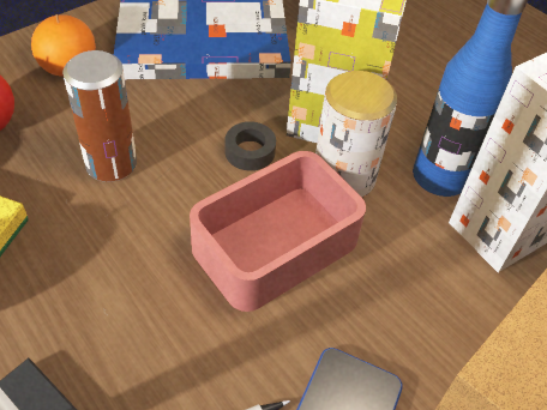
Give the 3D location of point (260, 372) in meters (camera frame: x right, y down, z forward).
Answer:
(-0.011, 0.140, 0.561)

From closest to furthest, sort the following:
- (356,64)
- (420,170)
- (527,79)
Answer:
1. (527,79)
2. (356,64)
3. (420,170)

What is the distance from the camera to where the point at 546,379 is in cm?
49.5

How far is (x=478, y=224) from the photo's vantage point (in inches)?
24.85

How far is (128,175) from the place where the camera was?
68.5 cm

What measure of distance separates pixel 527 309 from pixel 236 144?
324 mm

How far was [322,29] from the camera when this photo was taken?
0.61 meters

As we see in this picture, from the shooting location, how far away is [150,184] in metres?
0.68

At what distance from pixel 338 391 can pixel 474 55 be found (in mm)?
305

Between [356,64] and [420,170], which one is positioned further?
[420,170]

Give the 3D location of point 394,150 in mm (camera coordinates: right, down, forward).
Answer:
(132, -60, 728)

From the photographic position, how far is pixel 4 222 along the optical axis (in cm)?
60.8

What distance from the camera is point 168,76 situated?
2.549 ft

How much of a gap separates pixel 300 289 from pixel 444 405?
0.518 feet

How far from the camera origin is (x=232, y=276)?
0.56 metres

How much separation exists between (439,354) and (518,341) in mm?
84

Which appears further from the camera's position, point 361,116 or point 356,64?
point 356,64
